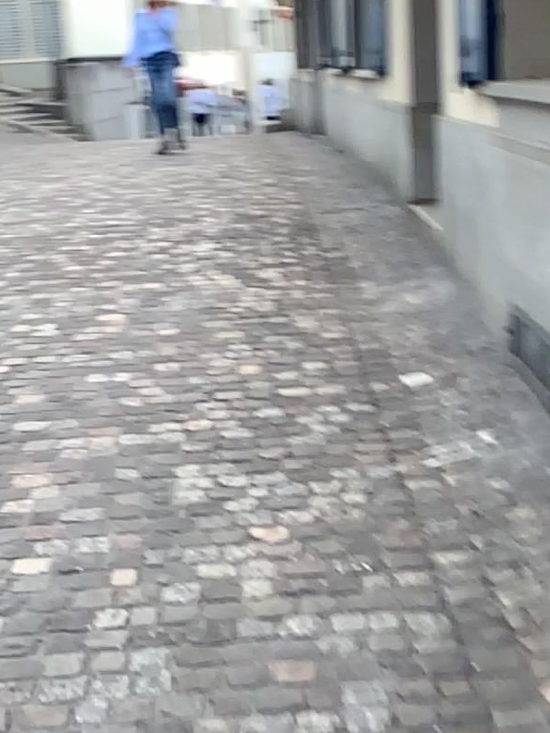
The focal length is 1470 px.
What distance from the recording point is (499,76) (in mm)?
4649

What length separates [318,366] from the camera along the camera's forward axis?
196 inches

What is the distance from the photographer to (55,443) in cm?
434

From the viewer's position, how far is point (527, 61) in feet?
14.0

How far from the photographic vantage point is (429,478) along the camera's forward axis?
389 cm

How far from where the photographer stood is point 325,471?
3.99 meters

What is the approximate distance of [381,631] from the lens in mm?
3038

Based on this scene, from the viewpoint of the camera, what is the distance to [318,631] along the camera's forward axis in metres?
3.05

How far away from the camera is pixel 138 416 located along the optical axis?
455 centimetres
